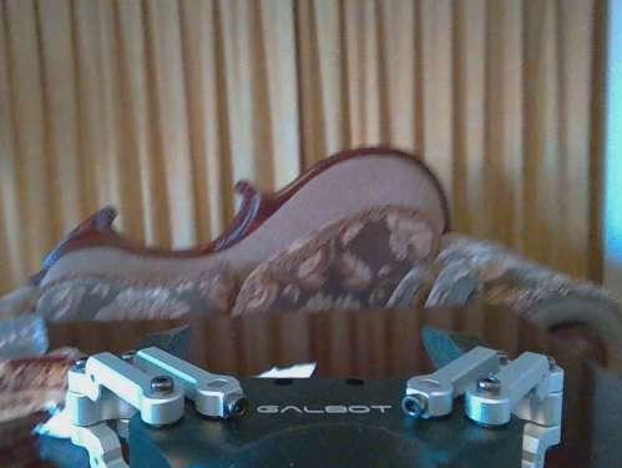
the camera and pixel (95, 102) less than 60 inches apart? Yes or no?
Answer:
no
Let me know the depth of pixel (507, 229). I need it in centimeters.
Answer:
255.8 centimeters
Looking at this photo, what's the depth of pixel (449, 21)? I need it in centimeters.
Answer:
241.0 centimeters
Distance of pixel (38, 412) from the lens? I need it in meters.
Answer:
0.495 meters
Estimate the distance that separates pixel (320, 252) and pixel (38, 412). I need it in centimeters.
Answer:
125.3 centimeters
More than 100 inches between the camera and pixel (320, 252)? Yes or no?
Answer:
no
